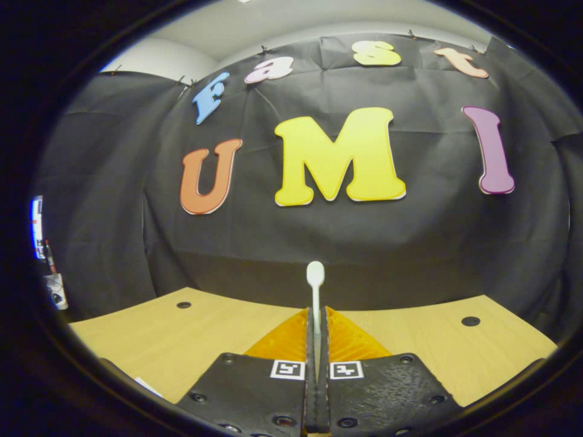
The spot at pixel (x=167, y=284) lies at roughly 700 millimeters from the camera.
In camera coordinates, the spot at pixel (x=430, y=195) has a depth of 384 millimeters.
Between the spot at pixel (x=178, y=272) and the spot at pixel (x=348, y=326), the one closer to the camera is the spot at pixel (x=348, y=326).
The camera's distance to the spot at pixel (x=169, y=172) is greater than its distance to the spot at pixel (x=257, y=94) by 97 millimeters.
